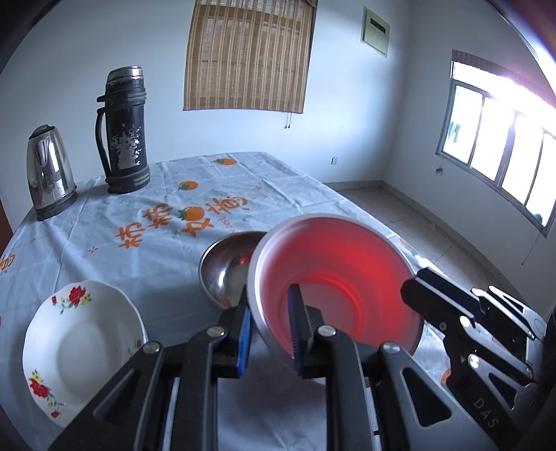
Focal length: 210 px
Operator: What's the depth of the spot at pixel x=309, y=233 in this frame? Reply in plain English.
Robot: It's 15 centimeters away.
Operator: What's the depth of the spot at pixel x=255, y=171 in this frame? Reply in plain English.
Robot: It's 63 centimeters away.
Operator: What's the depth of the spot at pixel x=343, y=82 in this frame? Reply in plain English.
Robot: It's 183 centimeters away.
